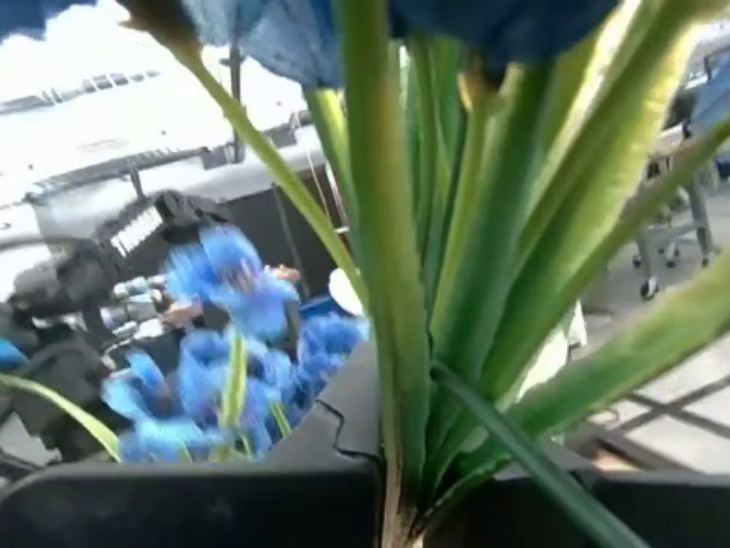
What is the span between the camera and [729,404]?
2077 mm

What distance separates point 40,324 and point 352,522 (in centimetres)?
46.1

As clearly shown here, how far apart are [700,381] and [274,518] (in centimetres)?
283.2

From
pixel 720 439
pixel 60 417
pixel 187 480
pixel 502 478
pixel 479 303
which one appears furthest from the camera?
pixel 720 439

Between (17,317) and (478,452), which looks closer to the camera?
(478,452)

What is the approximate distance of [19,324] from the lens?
15.37 inches

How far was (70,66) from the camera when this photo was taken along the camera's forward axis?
11.481 feet

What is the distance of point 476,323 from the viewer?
0.082 metres

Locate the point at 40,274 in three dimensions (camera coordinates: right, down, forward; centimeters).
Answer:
(-29.6, 0.1, 43.6)

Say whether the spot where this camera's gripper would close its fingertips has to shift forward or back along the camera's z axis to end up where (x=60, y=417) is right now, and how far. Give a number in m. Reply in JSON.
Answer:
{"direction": "forward", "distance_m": 0.249}

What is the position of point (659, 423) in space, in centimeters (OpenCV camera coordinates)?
(124.8, 63.6, 209.3)

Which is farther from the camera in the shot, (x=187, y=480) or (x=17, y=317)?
(x=17, y=317)

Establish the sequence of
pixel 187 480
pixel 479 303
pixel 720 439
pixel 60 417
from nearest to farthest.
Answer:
1. pixel 187 480
2. pixel 479 303
3. pixel 60 417
4. pixel 720 439

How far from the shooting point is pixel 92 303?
43.9 centimetres

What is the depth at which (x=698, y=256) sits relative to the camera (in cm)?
381.9

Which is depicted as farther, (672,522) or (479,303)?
(479,303)

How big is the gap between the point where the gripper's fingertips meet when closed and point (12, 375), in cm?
38.4

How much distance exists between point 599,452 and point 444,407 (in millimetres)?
559

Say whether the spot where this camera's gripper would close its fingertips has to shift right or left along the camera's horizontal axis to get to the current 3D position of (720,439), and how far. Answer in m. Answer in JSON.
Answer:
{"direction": "right", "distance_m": 1.344}

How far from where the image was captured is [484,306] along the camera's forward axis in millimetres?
82

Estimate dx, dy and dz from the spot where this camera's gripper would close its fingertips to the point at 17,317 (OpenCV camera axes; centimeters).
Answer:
(-29.7, 1.7, 28.7)

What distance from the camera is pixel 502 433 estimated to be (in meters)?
0.065

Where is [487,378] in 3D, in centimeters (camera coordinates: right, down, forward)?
(2.1, 1.8, 8.7)

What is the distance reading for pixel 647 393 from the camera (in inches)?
93.18

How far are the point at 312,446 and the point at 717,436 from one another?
237.4 cm

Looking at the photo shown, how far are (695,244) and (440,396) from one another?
15.515 feet

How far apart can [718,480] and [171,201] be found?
64.2 centimetres
